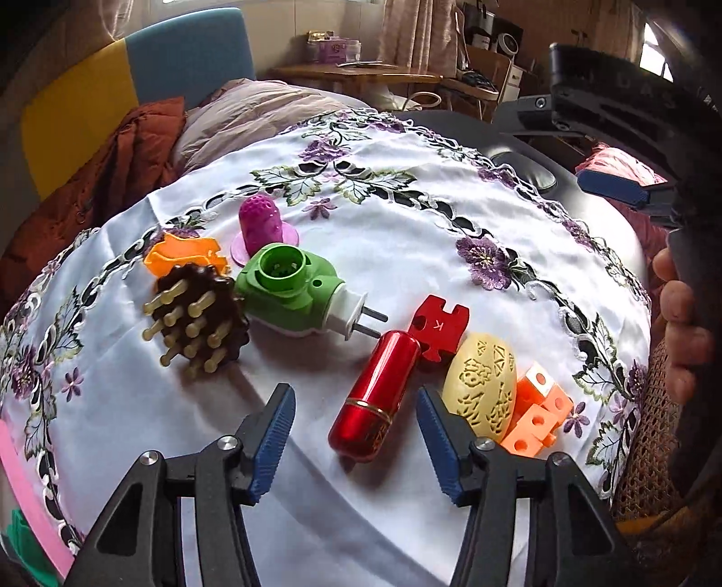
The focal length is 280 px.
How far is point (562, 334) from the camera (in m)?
0.17
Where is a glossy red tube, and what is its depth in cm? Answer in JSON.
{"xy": [359, 429], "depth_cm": 11.7}
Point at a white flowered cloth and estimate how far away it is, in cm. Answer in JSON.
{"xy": [409, 212], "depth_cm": 24.0}
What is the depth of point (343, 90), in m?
0.65
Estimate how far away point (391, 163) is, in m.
0.29
